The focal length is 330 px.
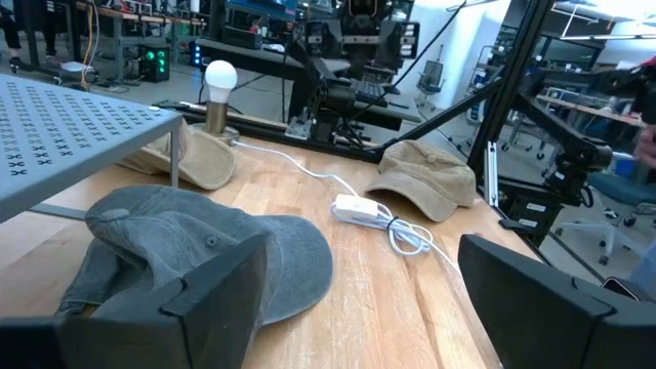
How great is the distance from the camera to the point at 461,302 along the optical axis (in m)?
0.371

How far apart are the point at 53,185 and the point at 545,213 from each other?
3.171 ft

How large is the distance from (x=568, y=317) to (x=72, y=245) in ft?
1.284

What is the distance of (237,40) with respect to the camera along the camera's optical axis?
1.159 m

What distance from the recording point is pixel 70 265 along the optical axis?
0.968ft

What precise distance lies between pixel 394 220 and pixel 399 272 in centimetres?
9.6

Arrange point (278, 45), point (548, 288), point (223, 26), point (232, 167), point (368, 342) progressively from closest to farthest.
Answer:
point (548, 288)
point (368, 342)
point (232, 167)
point (223, 26)
point (278, 45)

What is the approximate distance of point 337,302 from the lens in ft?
1.081

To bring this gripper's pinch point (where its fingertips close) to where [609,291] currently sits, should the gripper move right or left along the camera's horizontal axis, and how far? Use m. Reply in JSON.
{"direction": "right", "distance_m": 0.047}

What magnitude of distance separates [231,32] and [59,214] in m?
0.985

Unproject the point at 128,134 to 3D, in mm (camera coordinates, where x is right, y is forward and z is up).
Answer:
(-150, 244, 39)

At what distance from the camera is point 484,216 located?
615 millimetres

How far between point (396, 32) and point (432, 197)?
0.273 meters

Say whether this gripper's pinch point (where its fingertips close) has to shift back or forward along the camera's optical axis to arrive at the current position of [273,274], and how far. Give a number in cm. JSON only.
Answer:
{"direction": "forward", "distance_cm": 15.9}

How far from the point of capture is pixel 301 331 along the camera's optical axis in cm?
28.7

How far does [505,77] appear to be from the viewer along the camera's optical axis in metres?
0.705

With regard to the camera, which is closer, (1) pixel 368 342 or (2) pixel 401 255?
(1) pixel 368 342

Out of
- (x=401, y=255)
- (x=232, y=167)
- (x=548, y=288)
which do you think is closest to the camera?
(x=548, y=288)

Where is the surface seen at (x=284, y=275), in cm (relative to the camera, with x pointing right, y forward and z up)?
(-4.1, 29.3, -7.7)

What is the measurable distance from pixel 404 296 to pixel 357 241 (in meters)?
0.105

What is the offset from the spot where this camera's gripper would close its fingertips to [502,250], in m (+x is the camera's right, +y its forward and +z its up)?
(0.037, -0.020, 0.002)

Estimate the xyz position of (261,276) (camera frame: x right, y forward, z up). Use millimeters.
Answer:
(-21, 101, -27)

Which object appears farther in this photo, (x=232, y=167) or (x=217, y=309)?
(x=232, y=167)

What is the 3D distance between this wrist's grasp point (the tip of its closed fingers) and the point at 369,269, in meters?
0.294

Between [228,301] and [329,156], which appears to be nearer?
[228,301]

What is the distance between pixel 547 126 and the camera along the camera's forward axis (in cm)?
78.7

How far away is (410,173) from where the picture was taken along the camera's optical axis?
599mm
